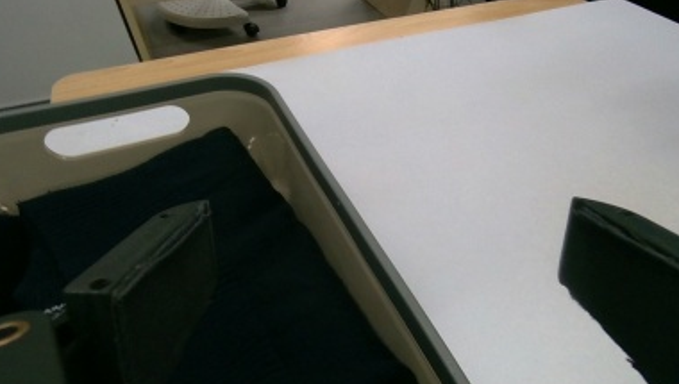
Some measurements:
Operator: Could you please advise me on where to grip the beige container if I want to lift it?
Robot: By the handle cutouts in its sides
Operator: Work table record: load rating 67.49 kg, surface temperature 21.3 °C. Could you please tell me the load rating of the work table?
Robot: The work table's load rating is 67.49 kg.
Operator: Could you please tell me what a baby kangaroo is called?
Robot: A joey
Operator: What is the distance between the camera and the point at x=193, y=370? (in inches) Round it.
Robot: Approx. 7 inches.
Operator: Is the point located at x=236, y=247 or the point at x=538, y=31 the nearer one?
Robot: The point located at x=236, y=247.
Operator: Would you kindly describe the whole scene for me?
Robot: A beige container with a grey-green rim sits on a white surface with a wooden edge, and dark fabric lies inside it. Two dark gripper fingers reach in from the left and right. Part of a chair base with casters can be seen on the floor in the background.
